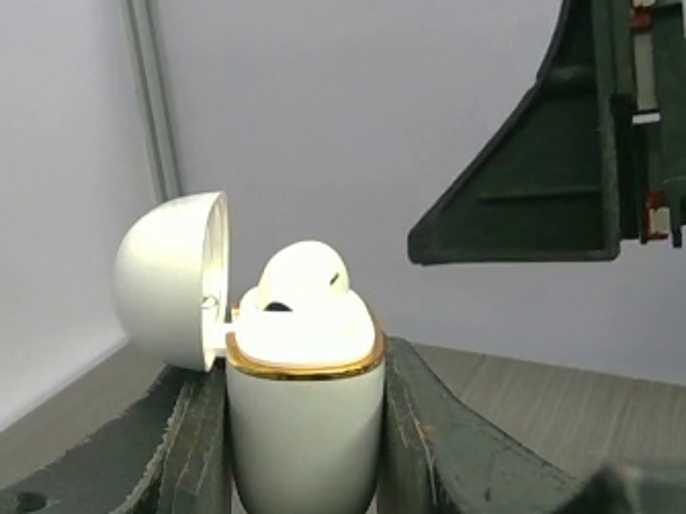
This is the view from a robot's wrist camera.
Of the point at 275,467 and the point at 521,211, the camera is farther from the point at 521,211.
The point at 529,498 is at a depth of 2.9 inches.
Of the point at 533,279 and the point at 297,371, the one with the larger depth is the point at 533,279.
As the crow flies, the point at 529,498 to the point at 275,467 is 1.9 inches.
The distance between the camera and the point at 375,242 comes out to 36.1 inches.
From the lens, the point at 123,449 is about 3.5 inches away.
